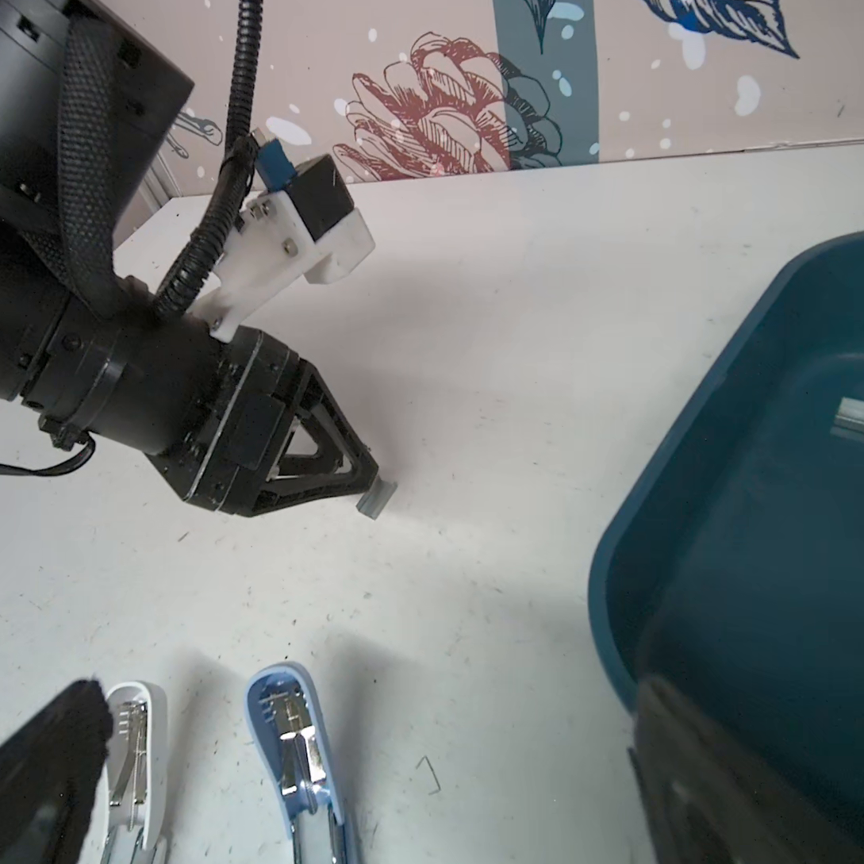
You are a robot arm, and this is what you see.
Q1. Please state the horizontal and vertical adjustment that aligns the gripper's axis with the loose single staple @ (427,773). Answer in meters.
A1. Right: 0.025 m, down: 0.137 m.

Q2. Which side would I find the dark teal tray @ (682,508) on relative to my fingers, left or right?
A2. Right.

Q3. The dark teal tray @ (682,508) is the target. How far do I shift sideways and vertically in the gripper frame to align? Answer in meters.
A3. Right: 0.132 m, down: 0.050 m.

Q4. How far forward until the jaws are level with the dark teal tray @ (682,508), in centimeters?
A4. 11.6 cm.

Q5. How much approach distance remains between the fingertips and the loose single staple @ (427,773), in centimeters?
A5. 6.8 cm.

